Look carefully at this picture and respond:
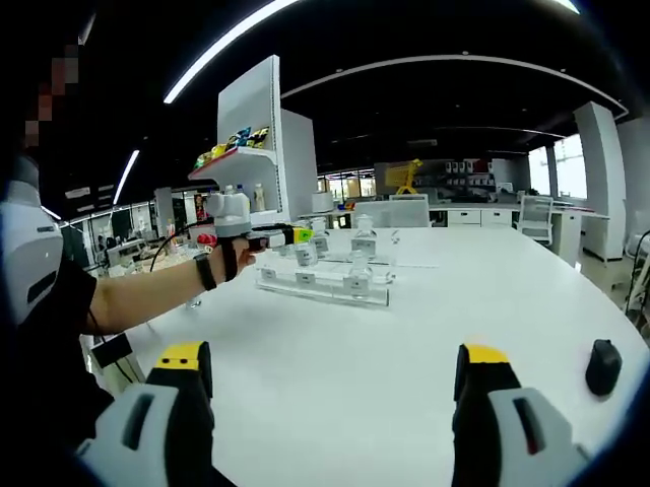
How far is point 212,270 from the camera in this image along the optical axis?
12.70 inches

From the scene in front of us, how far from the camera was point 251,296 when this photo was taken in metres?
0.467

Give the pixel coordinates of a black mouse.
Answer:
(603, 366)

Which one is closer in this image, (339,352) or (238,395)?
(238,395)

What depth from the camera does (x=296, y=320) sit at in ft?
1.178

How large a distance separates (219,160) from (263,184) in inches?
13.08

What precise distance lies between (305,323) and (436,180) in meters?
5.336

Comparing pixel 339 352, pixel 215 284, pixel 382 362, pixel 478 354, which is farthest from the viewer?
pixel 215 284

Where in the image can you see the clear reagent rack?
[323, 286]

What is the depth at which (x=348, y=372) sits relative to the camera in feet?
0.740

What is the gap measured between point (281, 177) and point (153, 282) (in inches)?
45.09

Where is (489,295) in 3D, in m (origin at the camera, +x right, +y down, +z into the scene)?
(0.305, 0.102, 0.331)

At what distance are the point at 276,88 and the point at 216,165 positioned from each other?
26.49 inches

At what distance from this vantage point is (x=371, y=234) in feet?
1.402

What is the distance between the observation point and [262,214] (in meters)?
1.167

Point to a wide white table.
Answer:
(406,334)

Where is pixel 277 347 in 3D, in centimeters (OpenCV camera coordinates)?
(-8.3, 15.4, 28.5)

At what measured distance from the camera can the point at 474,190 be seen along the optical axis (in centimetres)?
427.2

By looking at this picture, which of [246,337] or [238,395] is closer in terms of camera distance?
[238,395]

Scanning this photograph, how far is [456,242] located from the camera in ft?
2.416
